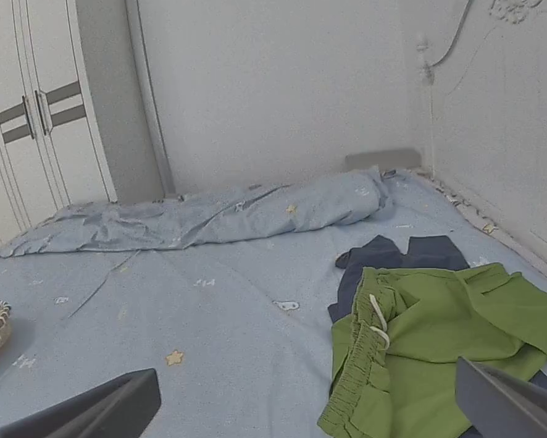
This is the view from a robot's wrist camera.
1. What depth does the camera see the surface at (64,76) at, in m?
It's 1.389 m away.
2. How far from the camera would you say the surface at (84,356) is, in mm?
Maybe 537 mm.
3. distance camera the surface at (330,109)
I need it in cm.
It's roughly 178.3 cm from the lens.
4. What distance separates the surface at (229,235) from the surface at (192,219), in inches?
Close to 6.4 in.
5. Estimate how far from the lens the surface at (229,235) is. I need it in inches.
Somewhere near 37.3 in.
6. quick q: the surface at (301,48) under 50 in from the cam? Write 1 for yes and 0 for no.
0
